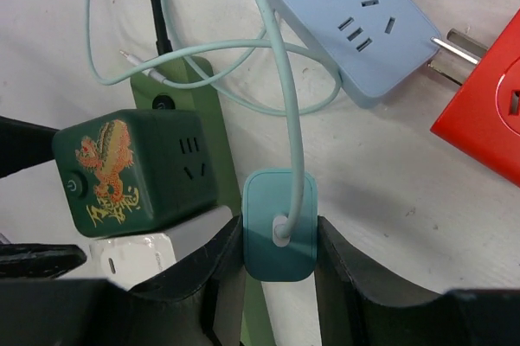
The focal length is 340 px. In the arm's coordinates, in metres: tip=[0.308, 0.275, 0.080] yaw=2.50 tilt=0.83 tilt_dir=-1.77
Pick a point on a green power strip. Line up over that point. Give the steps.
Green power strip: at (152, 95)
Spot straight below the gripper: (326, 197)
Error right in the image ≈ -0.104 m
Error up in the image ≈ 0.062 m
Image right, in the arm's axes = (cos(yaw), sin(yaw)) = (cos(2.50), sin(2.50)) = (-0.801, 0.598)
Image up, in the arm's axes = (-sin(yaw), cos(yaw)) = (-0.598, -0.801)
Move = error right · image right + error up · image up = -0.104 · (-0.801, 0.598) + 0.062 · (-0.598, -0.801) = (0.046, -0.112) m
Target = tip + move = (0.308, 0.275) + (0.046, -0.112) = (0.354, 0.163) m
Length of the move = √(0.046² + (-0.112)²) = 0.121 m
Lined up before moving (within 0.02 m)? 0.121 ≥ 0.02, so no
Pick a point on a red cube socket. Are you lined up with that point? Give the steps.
Red cube socket: at (498, 117)
Spot straight below the gripper: (326, 197)
Error right in the image ≈ 0.079 m
Error up in the image ≈ 0.046 m
Image right, in the arm's axes = (cos(yaw), sin(yaw)) = (cos(2.50), sin(2.50)) = (-0.801, 0.598)
Image up, in the arm's axes = (-sin(yaw), cos(yaw)) = (-0.598, -0.801)
Move = error right · image right + error up · image up = 0.079 · (-0.801, 0.598) + 0.046 · (-0.598, -0.801) = (-0.091, 0.010) m
Target = tip + move = (0.308, 0.275) + (-0.091, 0.010) = (0.217, 0.285) m
Length of the move = √((-0.091)² + 0.010²) = 0.092 m
Lined up (within 0.02 m)? 0.092 ≥ 0.02, so no
